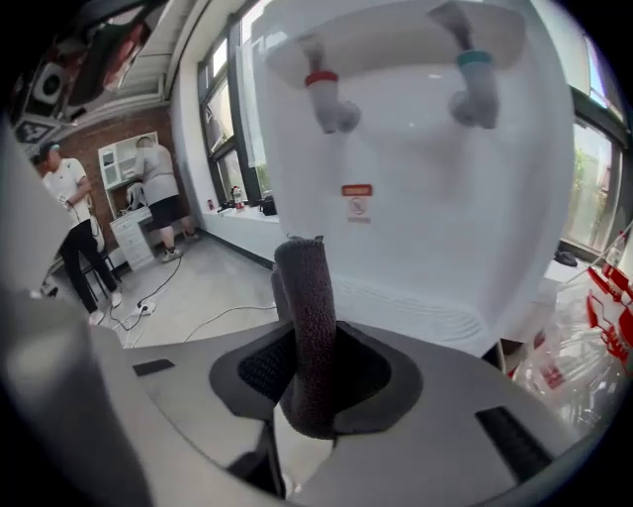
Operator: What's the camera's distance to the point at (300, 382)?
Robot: Close to 89 millimetres.
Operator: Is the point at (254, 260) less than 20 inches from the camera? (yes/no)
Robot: No.
